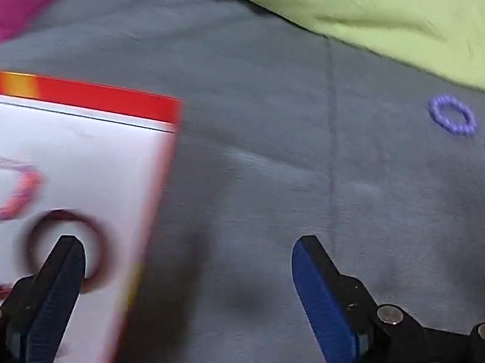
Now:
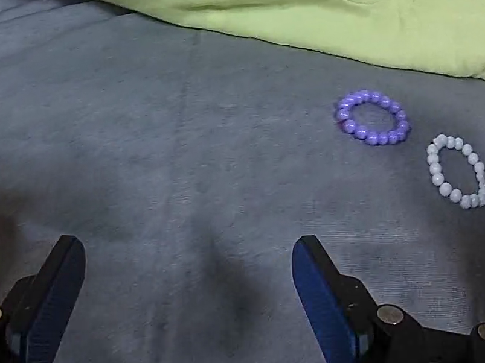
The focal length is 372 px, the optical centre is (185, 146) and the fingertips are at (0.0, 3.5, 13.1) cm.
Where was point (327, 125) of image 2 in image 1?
[424, 116]
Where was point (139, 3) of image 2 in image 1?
[284, 9]
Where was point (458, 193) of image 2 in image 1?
out of view
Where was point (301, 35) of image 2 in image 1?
[401, 52]
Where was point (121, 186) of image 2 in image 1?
[297, 134]
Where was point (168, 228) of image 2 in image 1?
[334, 164]
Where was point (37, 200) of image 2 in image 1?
[238, 137]
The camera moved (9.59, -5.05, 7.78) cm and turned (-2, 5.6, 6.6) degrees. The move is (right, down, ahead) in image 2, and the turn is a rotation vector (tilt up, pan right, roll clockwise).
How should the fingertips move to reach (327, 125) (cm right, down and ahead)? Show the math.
Same point in image 1: (424, 116)
Lens distortion: too large to triangulate
Depth by eye ≈ 25.1 cm
Right of the camera ≈ 10.2 cm
Down from the camera ≈ -1.5 cm
From the fingertips = (right, down, depth) - fingertips = (10.2, -1.5, 25.1) - (0.0, 3.5, 13.1) = (10.2, -5.0, 12.0) cm
Between the fingers? no
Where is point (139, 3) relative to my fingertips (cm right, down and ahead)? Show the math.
Same point in image 1: (284, 9)
Lens distortion: too large to triangulate
Depth by eye ≈ 31.3 cm
Right of the camera ≈ -4.1 cm
Down from the camera ≈ -12.8 cm
From the fingertips = (right, down, depth) - fingertips = (-4.1, -12.8, 31.3) - (0.0, 3.5, 13.1) = (-4.1, -16.3, 18.2) cm
Between the fingers? no
